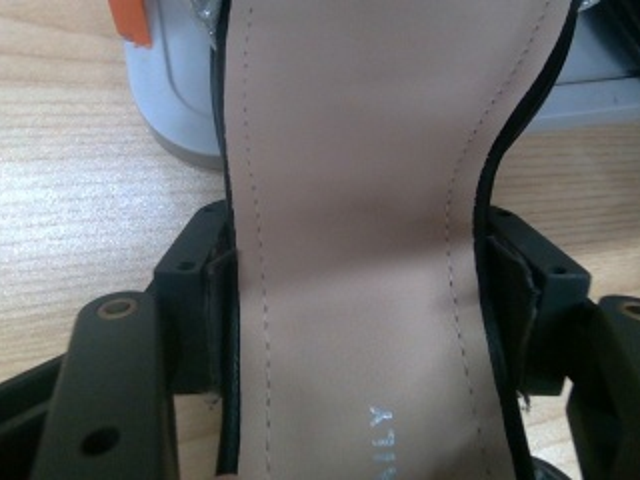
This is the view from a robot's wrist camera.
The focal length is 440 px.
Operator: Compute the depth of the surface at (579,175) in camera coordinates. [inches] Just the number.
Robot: 5.4
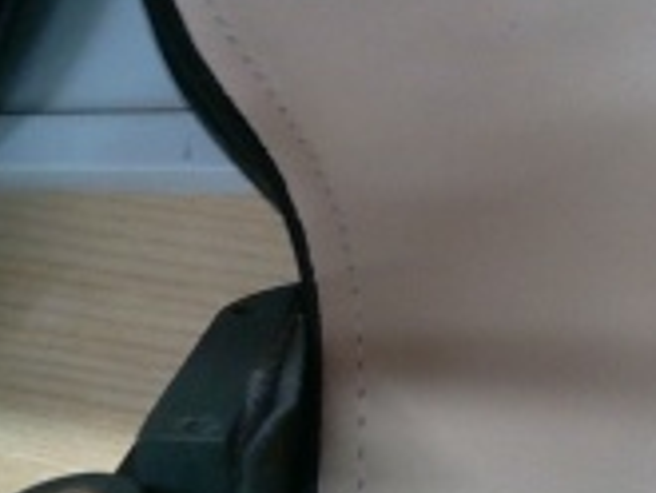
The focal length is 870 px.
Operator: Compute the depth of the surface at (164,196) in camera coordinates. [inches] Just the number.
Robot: 5.8
